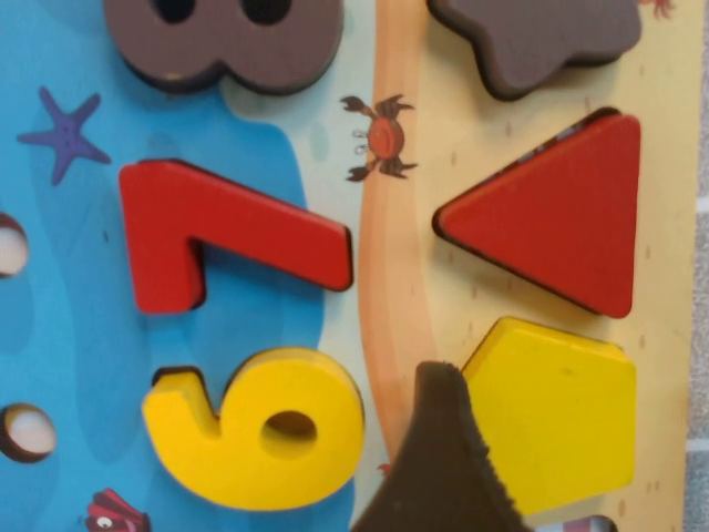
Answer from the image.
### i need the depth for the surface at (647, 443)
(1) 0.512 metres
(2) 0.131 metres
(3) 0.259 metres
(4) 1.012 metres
(2) 0.131 metres

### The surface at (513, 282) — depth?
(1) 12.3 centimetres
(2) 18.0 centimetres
(1) 12.3 centimetres

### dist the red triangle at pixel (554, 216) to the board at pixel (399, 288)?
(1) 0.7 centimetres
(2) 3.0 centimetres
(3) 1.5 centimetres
(2) 3.0 centimetres

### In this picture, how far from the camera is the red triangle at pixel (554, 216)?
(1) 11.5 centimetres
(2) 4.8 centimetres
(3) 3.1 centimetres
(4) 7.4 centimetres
(1) 11.5 centimetres

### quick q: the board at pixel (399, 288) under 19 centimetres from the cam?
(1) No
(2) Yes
(2) Yes

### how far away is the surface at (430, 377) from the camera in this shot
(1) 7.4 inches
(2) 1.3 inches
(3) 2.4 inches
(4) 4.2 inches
(4) 4.2 inches

